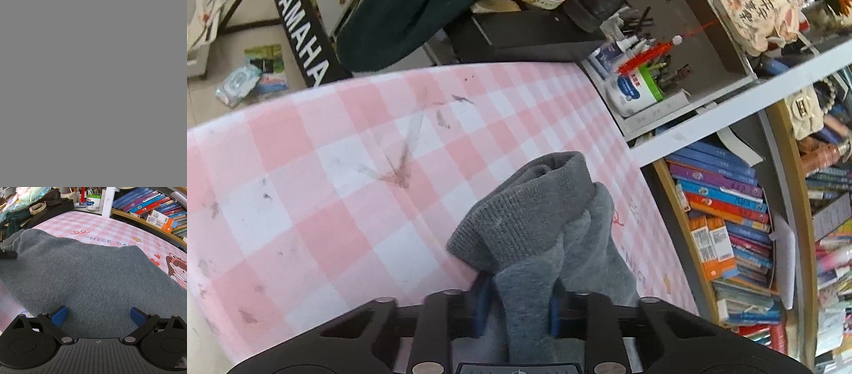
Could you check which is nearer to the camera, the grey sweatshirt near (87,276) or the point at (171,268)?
grey sweatshirt near (87,276)
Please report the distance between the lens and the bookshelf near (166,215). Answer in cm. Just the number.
36.5
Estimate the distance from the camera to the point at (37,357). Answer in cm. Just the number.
3.7
